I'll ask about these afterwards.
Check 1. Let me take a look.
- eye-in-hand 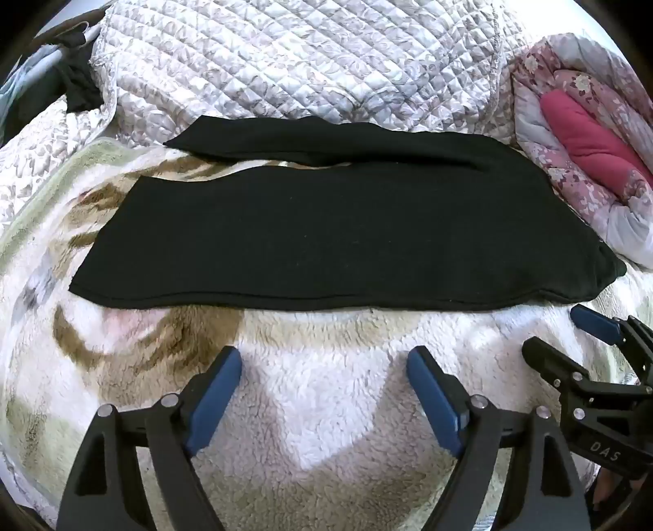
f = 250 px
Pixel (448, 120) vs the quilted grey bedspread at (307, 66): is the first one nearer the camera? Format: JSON {"estimate": false}
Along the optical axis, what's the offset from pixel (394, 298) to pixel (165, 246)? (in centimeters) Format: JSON {"estimate_cm": 2.7}
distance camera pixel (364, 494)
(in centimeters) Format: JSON {"estimate_cm": 7.4}
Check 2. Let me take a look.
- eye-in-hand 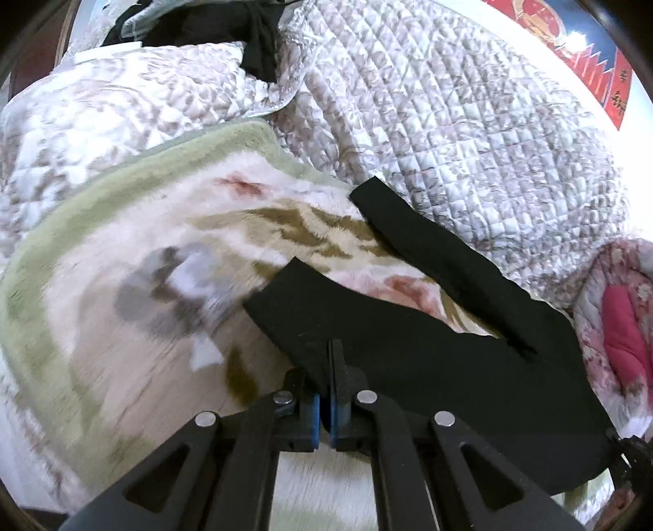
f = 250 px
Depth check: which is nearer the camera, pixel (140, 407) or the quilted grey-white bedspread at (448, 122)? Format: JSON {"estimate": "pixel (140, 407)"}
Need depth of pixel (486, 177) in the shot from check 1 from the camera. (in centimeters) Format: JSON {"estimate_cm": 23.0}
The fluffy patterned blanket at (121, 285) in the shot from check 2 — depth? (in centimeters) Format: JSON {"estimate_cm": 13.8}
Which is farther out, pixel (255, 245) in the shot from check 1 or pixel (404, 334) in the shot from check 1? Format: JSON {"estimate": "pixel (255, 245) in the shot from check 1"}
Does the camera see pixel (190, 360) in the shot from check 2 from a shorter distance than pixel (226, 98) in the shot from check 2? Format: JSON {"estimate": true}
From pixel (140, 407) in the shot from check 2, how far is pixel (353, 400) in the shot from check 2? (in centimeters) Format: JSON {"estimate_cm": 11.5}
